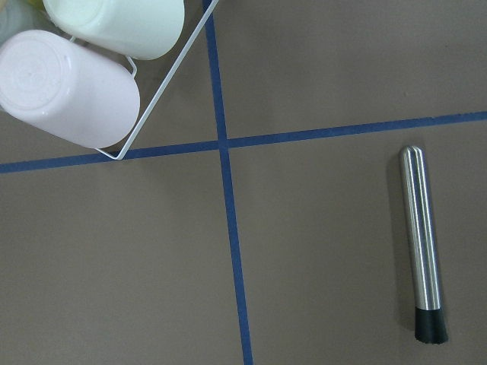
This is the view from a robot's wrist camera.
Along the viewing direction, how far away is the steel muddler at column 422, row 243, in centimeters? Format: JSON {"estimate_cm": 38.3}
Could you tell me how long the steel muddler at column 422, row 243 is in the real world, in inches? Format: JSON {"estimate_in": 8.5}
